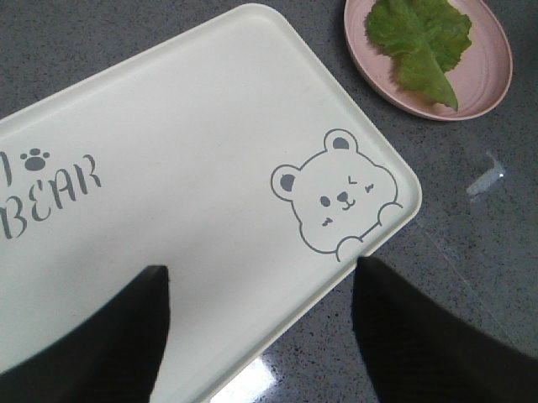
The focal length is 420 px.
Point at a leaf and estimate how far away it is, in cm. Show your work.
Location: (423, 34)
Opposite edges: (370, 38), (460, 56)
Size in pixels = √((460 − 370)² + (56 − 38)²) = 92 px
Real size ≈ 10.5 cm
Distance = focal length × real size / size in pixels = 420 × 10.5 / 92 = 47.9 cm
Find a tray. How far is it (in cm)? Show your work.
Location: (215, 159)
Opposite edges: (57, 94), (268, 345)
Size in pixels = √((268 − 57)² + (345 − 94)²) = 328 px
Real size ≈ 27.1 cm
Distance = focal length × real size / size in pixels = 420 × 27.1 / 328 = 34.7 cm
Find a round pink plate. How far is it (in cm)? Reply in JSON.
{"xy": [481, 79], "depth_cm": 46.7}
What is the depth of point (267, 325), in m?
0.34
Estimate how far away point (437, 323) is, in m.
0.08
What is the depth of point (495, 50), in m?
0.47
